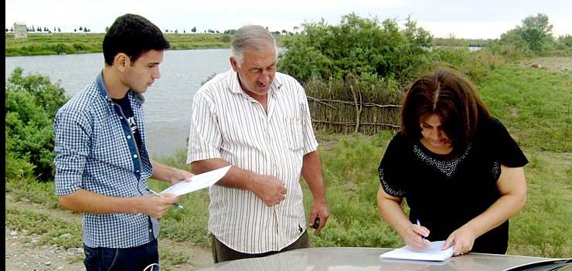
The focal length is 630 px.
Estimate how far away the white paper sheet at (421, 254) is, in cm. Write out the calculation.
Endpoints: (380, 255), (453, 255)
Actual span ≈ 24.8 cm
Span in the image = 453 - 380 = 73 px
Distance = focal length × actual span / span in the image = 630 × 24.8 / 73 = 214.0 cm
